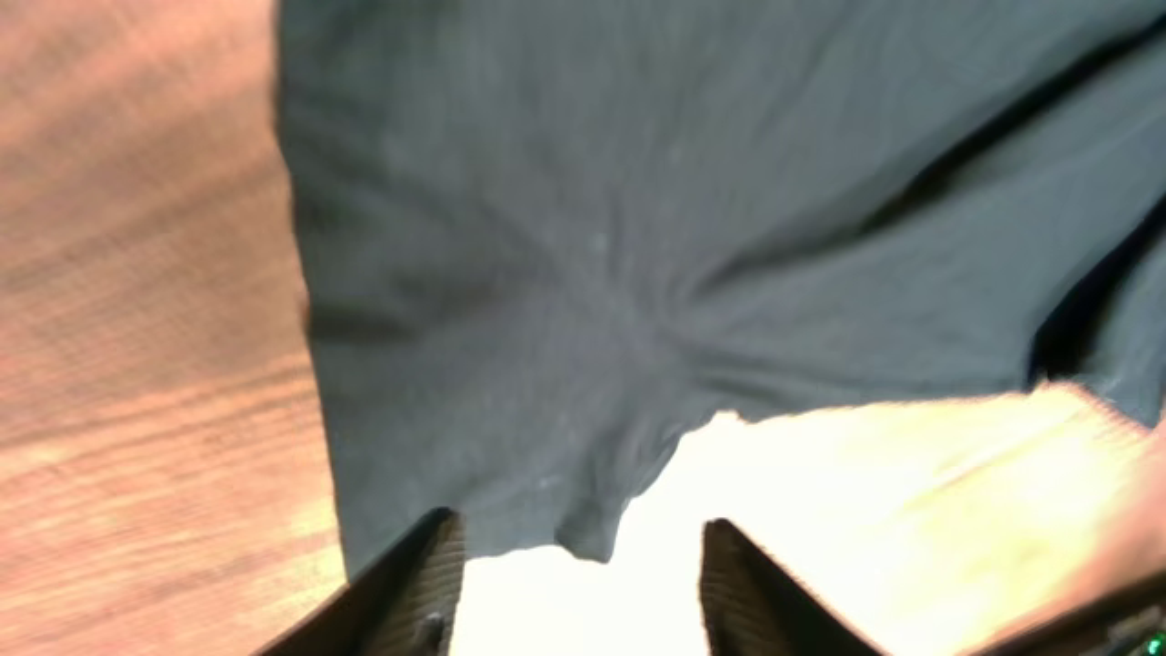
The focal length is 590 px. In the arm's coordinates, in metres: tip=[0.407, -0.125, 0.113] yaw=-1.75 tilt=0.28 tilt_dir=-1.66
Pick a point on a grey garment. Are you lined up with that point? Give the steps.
Grey garment: pixel (669, 210)
Where the gripper would land: (484, 285)
Offset right in the picture ≈ 0.065 m
Offset up in the picture ≈ 0.022 m
Picture right, in the arm's axes = (cos(yaw), sin(yaw)) = (cos(-1.75), sin(-1.75)) = (-0.178, -0.984)
Picture up, in the arm's axes = (-sin(yaw), cos(yaw)) = (0.984, -0.178)
Move = offset right × picture right + offset up × picture up = 0.065 × (-0.178, -0.984) + 0.022 × (0.984, -0.178) = (0.010, -0.068) m
New position = tip + move = (0.407, -0.125) + (0.010, -0.068) = (0.417, -0.193) m
Distance to move = √(0.010² + (-0.068)²) = 0.069 m
Lined up (within 0.02 m)? 0.069 ≥ 0.02, so no
